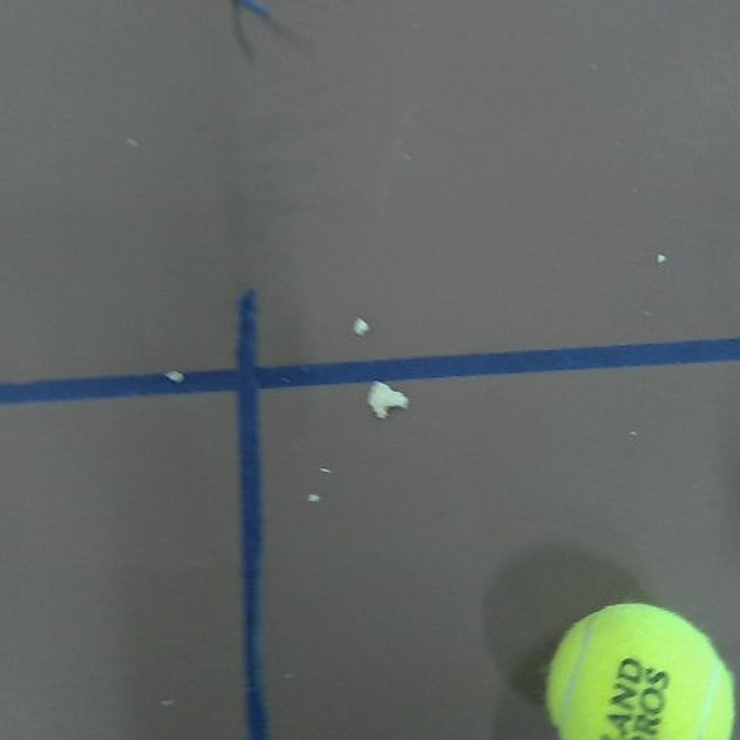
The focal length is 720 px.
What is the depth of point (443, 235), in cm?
29.6
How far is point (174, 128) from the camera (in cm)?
29.7
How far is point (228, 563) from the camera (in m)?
0.294
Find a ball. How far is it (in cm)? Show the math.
Pixel: (635, 674)
Edge pixels: (549, 671), (728, 671)
Size in pixels = 728 - 549 = 179 px
Actual size: about 6.3 cm
Depth = focal length * actual size / size in pixels = 720 * 6.3 / 179 = 25.3 cm
